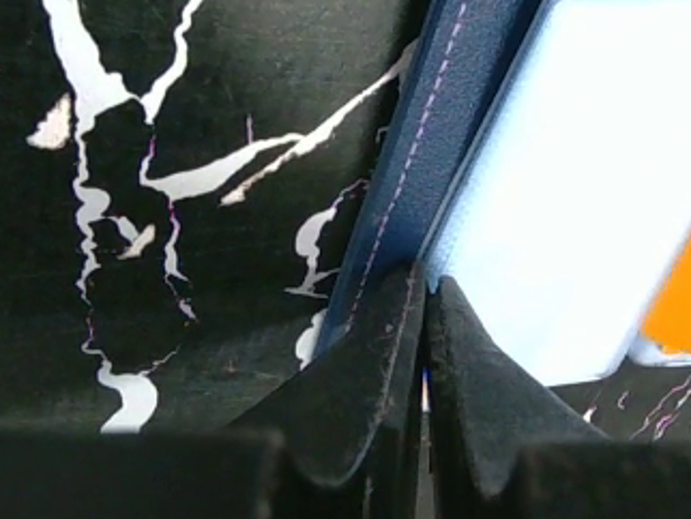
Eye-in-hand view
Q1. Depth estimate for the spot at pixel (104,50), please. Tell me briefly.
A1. 0.100 m from the camera.

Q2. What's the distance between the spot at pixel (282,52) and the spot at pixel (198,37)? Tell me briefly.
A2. About 0.012 m apart.

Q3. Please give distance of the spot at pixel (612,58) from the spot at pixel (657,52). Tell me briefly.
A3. About 0.009 m, straight-line.

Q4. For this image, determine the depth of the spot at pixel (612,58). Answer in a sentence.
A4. It's about 0.122 m away.

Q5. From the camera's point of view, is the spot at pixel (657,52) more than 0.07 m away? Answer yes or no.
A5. yes

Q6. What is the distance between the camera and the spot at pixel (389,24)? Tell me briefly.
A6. Somewhere near 0.114 m.

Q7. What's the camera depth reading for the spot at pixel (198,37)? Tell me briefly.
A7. Close to 0.104 m.

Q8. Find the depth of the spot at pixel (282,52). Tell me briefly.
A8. 0.110 m.

